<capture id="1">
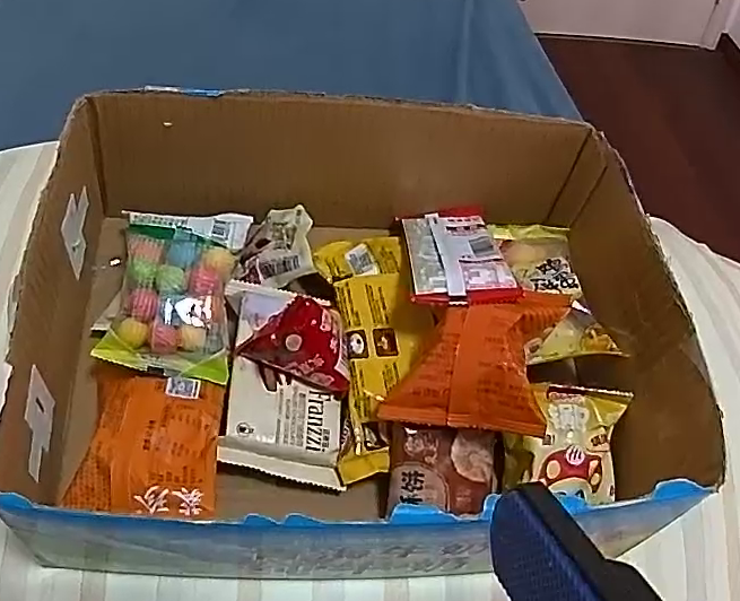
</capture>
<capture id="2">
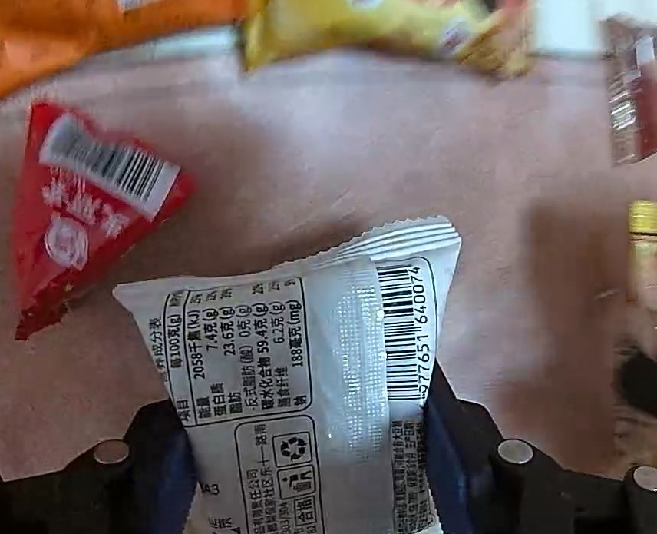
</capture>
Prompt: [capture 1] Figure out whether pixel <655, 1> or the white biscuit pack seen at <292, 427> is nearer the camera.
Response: Should be the white biscuit pack seen at <292, 427>.

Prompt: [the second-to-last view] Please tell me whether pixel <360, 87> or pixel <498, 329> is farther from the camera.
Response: Pixel <360, 87>, I'd say.

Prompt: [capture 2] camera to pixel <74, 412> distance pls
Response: Estimated at 6.0 inches.

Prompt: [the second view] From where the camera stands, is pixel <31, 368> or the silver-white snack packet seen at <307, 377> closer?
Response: The silver-white snack packet seen at <307, 377>, by the look of it.

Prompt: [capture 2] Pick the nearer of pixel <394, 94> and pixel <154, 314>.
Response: The closer one is pixel <154, 314>.

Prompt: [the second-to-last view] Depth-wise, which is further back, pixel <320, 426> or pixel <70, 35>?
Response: I think pixel <70, 35>.

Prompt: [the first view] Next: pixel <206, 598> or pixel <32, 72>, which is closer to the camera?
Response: Pixel <206, 598> is the nearer one.

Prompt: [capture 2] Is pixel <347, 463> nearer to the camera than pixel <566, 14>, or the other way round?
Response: Pixel <347, 463> sits closer.

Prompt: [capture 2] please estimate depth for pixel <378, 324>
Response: That's 3.8 inches.

